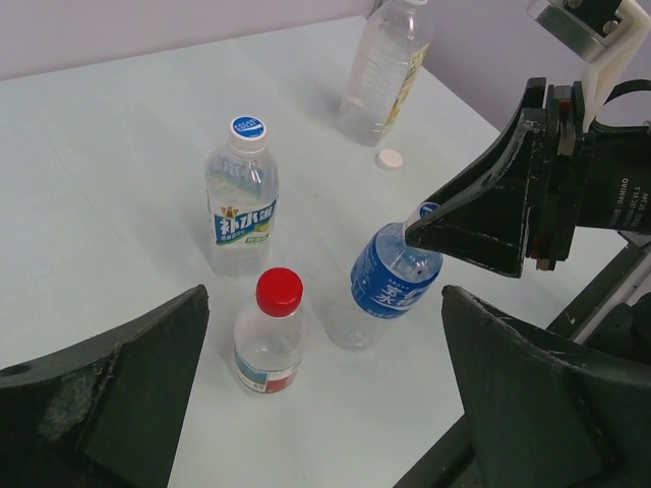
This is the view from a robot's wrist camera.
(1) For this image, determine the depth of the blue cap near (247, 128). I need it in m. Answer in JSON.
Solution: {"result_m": 0.317}
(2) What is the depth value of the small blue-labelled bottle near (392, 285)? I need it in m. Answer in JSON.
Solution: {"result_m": 0.328}
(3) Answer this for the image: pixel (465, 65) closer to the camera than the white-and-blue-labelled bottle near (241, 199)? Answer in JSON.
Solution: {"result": false}
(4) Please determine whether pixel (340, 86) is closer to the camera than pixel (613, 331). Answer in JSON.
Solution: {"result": false}
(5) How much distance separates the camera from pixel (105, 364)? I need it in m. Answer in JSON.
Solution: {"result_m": 0.081}
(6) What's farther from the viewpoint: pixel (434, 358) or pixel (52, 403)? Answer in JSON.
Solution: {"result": "pixel (434, 358)"}
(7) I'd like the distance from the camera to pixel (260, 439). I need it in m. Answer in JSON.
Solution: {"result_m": 0.375}
